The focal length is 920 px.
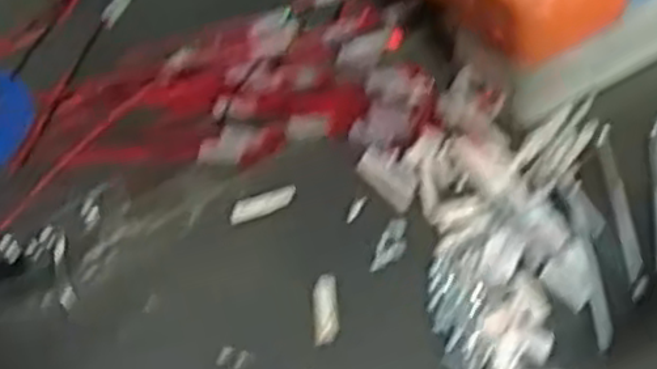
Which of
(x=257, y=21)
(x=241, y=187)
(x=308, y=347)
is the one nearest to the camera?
(x=308, y=347)

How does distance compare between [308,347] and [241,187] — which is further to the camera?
[241,187]

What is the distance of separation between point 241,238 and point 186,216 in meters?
0.029

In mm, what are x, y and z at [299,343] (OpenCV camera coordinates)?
(-11, 60, 348)

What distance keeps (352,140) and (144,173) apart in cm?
9.3

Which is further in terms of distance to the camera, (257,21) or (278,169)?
(257,21)

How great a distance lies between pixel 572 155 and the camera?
1.290 ft

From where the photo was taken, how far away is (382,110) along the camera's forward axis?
1.358 ft

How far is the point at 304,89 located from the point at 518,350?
163 mm

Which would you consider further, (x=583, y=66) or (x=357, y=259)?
(x=583, y=66)

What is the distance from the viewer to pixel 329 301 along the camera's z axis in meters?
0.354

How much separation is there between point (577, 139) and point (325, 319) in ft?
0.462

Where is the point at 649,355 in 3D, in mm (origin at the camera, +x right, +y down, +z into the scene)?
(118, 63, 333)

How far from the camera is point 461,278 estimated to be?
0.360 metres

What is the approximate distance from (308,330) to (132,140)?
13.0 cm

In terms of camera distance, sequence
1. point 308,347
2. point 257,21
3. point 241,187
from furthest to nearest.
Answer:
point 257,21
point 241,187
point 308,347

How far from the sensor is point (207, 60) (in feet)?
1.461

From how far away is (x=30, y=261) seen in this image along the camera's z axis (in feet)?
1.259

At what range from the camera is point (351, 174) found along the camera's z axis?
394mm

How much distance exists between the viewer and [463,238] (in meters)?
0.372

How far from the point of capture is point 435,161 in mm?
395

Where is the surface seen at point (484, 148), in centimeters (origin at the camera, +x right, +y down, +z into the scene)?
(6.8, -1.6, 40.0)

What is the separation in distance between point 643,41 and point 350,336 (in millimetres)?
196
